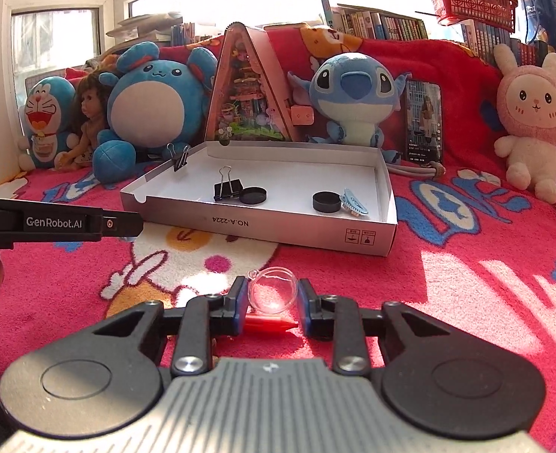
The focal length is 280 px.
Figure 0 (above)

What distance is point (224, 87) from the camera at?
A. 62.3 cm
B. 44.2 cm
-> B.
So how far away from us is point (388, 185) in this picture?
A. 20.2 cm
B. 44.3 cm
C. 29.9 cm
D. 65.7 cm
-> C.
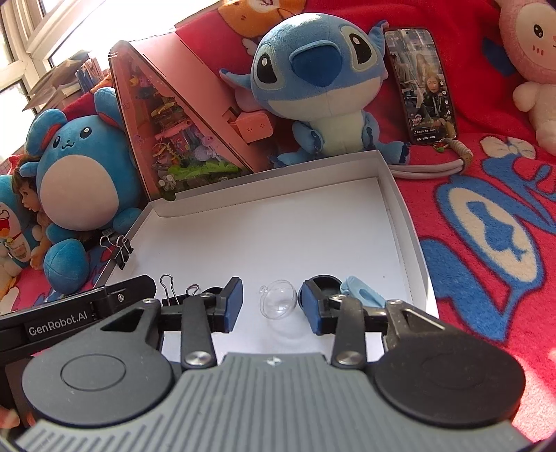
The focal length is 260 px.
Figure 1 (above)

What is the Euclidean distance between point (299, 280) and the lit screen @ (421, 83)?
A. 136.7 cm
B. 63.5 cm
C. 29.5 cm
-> C.
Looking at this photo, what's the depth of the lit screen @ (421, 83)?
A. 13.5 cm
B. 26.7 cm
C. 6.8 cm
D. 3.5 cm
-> B.
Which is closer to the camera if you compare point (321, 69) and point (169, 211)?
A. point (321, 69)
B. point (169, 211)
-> A.
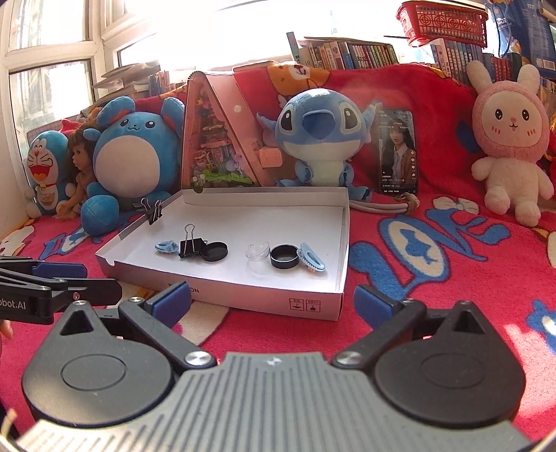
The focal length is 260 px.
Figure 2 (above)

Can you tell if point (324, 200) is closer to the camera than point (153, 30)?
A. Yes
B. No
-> A.
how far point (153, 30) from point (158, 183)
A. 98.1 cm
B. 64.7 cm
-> B.
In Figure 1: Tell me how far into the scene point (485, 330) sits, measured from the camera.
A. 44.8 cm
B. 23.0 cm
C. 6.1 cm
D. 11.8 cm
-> D.
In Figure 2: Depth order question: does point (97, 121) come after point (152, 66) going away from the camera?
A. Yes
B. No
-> B.
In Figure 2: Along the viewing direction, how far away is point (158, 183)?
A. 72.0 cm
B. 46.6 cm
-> B.
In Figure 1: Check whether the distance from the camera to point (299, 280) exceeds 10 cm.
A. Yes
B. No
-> A.
